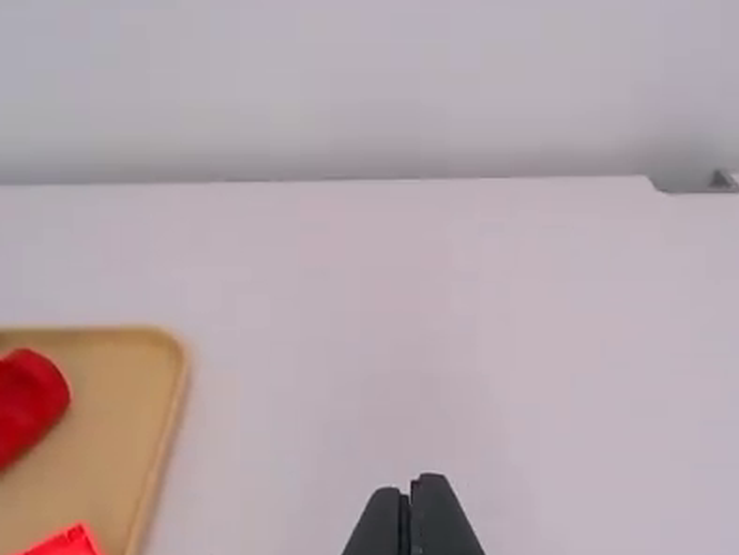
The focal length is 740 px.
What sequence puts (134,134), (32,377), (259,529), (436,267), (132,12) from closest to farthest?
1. (259,529)
2. (32,377)
3. (436,267)
4. (132,12)
5. (134,134)

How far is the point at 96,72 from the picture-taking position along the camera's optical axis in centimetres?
54.2

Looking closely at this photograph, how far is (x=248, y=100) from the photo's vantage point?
1.822 feet

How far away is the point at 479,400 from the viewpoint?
37.2cm

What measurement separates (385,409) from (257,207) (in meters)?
0.221

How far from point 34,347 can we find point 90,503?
11.8 cm

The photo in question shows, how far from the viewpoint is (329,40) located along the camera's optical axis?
1.739ft

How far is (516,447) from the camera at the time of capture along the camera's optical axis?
34.6 centimetres

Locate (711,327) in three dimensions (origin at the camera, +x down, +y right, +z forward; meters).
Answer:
(0.029, 0.198, 0.414)

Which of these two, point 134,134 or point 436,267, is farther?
point 134,134

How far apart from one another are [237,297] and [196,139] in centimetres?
18.4

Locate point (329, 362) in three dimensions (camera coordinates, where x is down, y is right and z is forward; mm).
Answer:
(46, -21, 397)

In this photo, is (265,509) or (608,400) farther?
(608,400)

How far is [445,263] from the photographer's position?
0.470 meters

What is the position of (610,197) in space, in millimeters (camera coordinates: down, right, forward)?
(-60, 180, 538)

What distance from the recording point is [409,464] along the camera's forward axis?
34.0 cm

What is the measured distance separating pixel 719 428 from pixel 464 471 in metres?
0.130

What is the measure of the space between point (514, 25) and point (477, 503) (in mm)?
354

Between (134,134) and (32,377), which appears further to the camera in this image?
(134,134)

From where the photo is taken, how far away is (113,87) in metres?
0.548

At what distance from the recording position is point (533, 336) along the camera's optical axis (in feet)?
1.349

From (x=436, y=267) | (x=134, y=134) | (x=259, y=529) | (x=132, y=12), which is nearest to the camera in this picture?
(x=259, y=529)

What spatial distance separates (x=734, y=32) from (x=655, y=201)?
14.1cm
